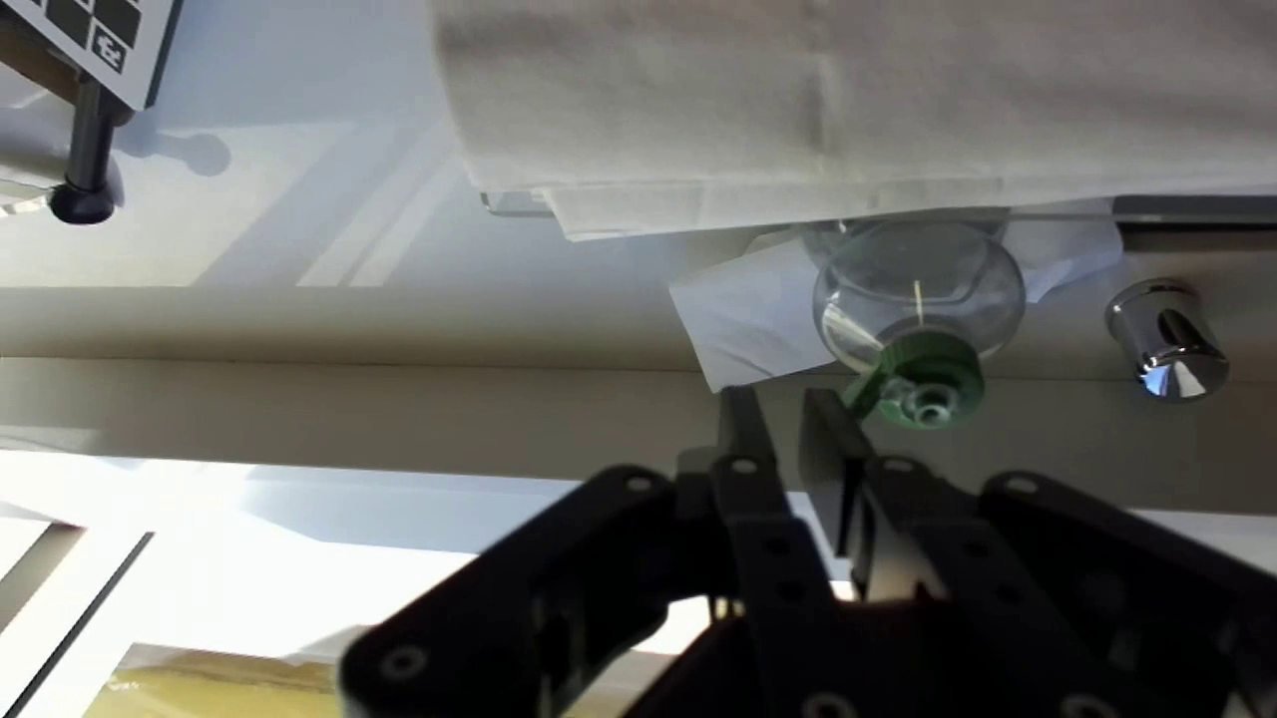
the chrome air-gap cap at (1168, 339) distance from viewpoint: 39.2cm
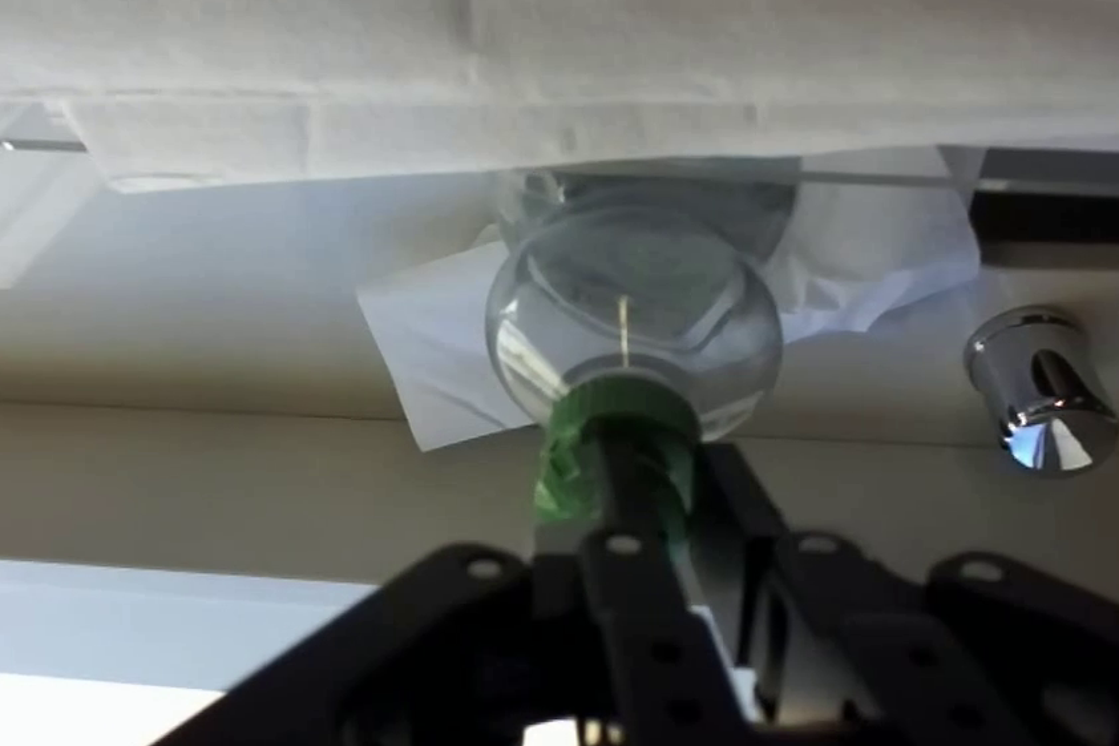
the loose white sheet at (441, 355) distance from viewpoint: 40.9cm
